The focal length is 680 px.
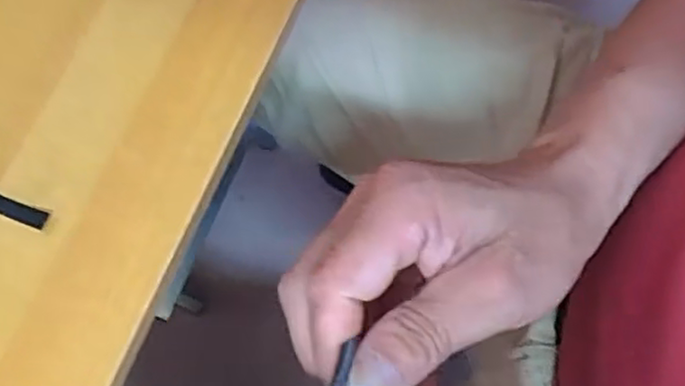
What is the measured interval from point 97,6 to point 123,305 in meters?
0.162

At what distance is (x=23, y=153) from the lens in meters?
0.338

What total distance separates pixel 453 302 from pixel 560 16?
0.275 metres

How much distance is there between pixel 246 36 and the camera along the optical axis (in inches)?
13.99

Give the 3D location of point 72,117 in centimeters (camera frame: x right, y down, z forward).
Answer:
(-13.7, -3.8, 34.1)

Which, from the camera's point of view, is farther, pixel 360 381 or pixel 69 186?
pixel 69 186

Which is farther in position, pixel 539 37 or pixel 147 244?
pixel 539 37

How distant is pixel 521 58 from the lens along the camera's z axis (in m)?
0.405

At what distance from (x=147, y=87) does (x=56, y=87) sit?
0.160 feet

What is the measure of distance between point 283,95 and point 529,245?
9.90 inches

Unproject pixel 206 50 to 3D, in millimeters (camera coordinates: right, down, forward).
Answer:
(-71, -74, 352)

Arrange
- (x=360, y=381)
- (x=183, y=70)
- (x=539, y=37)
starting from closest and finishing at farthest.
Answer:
(x=360, y=381)
(x=183, y=70)
(x=539, y=37)

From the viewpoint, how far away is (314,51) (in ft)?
1.386

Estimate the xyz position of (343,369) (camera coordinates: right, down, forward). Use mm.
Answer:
(0, 58, 225)

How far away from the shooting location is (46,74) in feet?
1.145

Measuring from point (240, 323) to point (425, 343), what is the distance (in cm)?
59.9

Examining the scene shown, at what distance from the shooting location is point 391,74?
42.2 cm

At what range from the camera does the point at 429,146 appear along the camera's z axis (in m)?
0.426

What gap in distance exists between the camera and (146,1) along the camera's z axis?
0.364 m

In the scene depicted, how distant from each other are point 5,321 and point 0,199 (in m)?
0.061

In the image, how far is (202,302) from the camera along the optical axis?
0.790 m

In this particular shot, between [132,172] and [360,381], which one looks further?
[132,172]

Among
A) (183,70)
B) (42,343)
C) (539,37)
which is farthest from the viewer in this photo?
(539,37)
